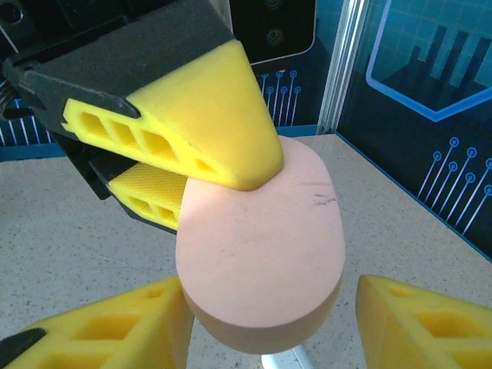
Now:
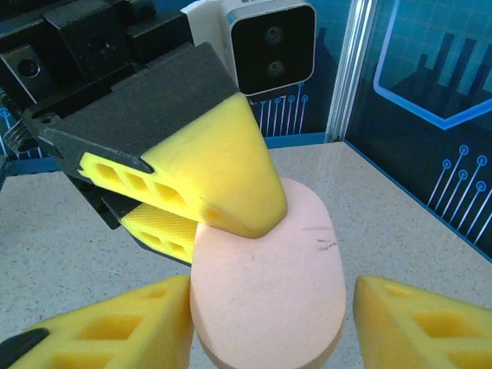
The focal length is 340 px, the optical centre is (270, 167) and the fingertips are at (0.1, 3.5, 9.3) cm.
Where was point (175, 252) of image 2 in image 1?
[165, 220]
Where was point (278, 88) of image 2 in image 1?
[277, 59]
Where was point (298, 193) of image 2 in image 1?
[295, 149]
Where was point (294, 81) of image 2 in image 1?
[293, 52]
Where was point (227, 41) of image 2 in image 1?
[225, 4]
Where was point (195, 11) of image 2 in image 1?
out of view
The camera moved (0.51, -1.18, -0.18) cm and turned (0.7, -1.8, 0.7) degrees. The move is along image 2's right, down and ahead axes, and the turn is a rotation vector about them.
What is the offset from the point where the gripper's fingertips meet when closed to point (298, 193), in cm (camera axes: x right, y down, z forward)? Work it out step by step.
Match in image 1: (295, 149)
Lens distortion: small
With the camera's turn undone = (295, 149) rotated by (-0.7, 1.8, -0.7) degrees = (306, 153)
Shift in y = 153 - 193 = -40 px
Pixels from centre = 153 - 167 = -14 px
Depth = (focal length * move down - pixels from centre * move ahead) / shift = (340 * (-1.18) - (-14) * (-0.18)) / (-40) = (-401.2 - 2.52) / (-40) = -403.72 / (-40) = 10.1 cm
Right of the camera = (x - centre x) * depth / focal length = (298 - 270) * 10.1 / 340 = 0.8 cm
Down from the camera = (y - centre y) * depth / focal length = (193 - 167) * 10.1 / 340 = 0.8 cm
Offset = (right, down, depth) - fingertips = (0.8, 0.8, 10.1) - (0.1, 3.5, 9.3) = (0.7, -2.7, 0.8) cm
Would closing now pinch that exact spot? no
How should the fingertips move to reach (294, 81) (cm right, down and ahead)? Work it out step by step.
Match in image 1: (293, 52)
Lens distortion: small
With the camera's turn undone = (293, 52) rotated by (-0.7, 1.8, -0.7) degrees = (302, 56)
Shift in y = 56 - 81 = -25 px
Pixels from centre = 56 - 167 = -111 px
Depth = (focal length * move down - pixels from centre * move ahead) / shift = (340 * (-1.18) - (-111) * (-0.18)) / (-25) = (-401.2 - 19.98) / (-25) = -421.18 / (-25) = 16.8 cm
Right of the camera = (x - centre x) * depth / focal length = (294 - 270) * 16.8 / 340 = 1.2 cm
Down from the camera = (y - centre y) * depth / focal length = (81 - 167) * 16.8 / 340 = -4.2 cm
Offset = (right, down, depth) - fingertips = (1.2, -4.2, 16.8) - (0.1, 3.5, 9.3) = (1.1, -7.7, 7.5) cm
Would closing now pinch that exact spot? no
